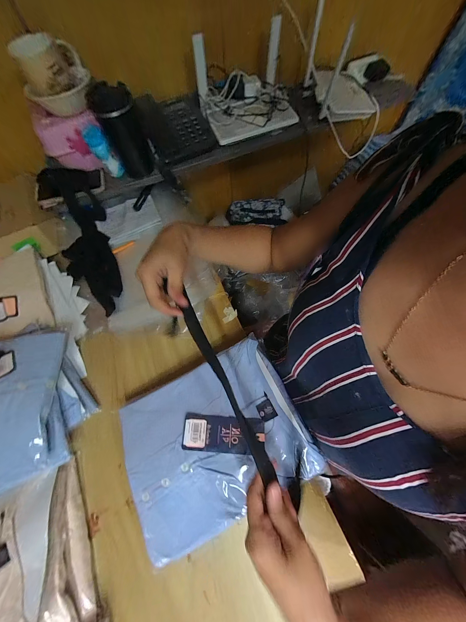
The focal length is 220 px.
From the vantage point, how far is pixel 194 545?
10.90 inches

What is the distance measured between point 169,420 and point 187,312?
0.639ft

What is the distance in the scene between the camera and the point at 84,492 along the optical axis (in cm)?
35.6

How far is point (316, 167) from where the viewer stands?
39.36 inches

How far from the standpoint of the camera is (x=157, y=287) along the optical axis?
0.823 feet

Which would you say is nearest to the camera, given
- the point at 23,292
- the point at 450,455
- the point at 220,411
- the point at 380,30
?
the point at 450,455

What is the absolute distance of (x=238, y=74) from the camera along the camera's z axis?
1.866ft

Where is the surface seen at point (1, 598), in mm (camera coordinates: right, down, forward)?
(-275, 341, 259)

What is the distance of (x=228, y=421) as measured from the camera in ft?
1.06

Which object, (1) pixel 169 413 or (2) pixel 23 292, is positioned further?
(2) pixel 23 292

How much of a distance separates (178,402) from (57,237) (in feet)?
1.57

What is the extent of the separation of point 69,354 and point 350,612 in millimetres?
520

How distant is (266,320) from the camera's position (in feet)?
2.77

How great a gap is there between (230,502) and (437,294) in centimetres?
33.2

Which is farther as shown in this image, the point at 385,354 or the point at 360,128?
the point at 360,128

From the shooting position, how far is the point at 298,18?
55.9 cm

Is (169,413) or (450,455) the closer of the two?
(450,455)

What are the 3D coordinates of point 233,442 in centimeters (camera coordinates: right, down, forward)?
(0.1, 18.7, 30.9)

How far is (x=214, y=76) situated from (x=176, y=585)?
112.0 centimetres

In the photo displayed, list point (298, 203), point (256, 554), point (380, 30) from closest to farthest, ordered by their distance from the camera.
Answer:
1. point (256, 554)
2. point (380, 30)
3. point (298, 203)

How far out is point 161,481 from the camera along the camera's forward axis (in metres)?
0.30

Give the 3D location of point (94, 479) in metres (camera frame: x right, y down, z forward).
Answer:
(-0.231, 0.282, 0.364)

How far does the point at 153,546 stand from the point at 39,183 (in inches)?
28.67
